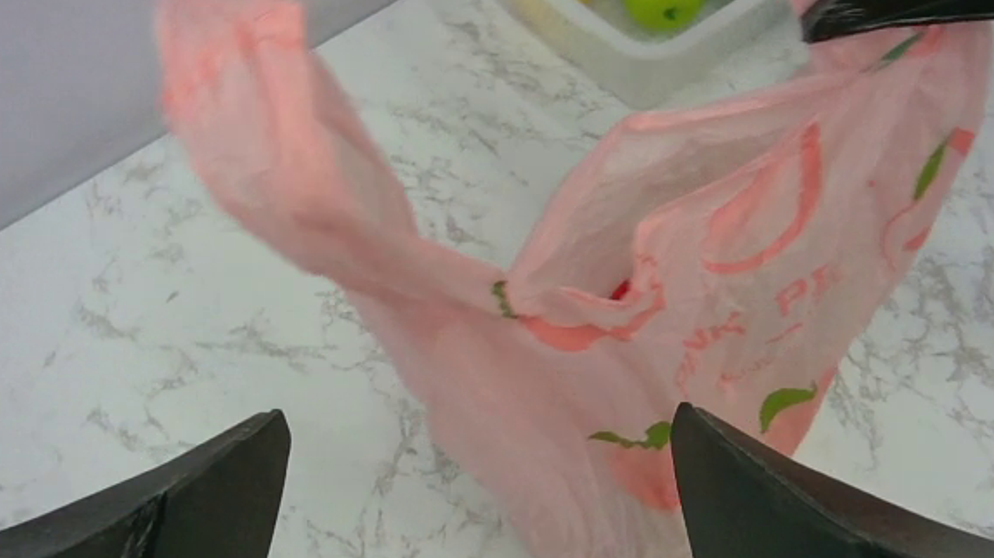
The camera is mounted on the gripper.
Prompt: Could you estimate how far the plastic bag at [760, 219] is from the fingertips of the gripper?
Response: Straight-line range from the fingertips to the plastic bag at [760, 219]: 19.0 cm.

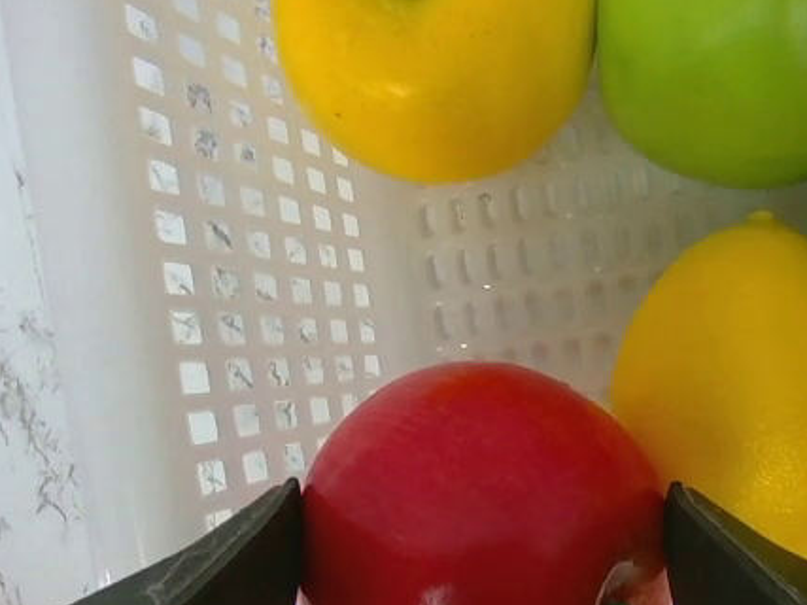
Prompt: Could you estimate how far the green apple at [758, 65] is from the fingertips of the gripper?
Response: Straight-line range from the fingertips to the green apple at [758, 65]: 10.7 cm.

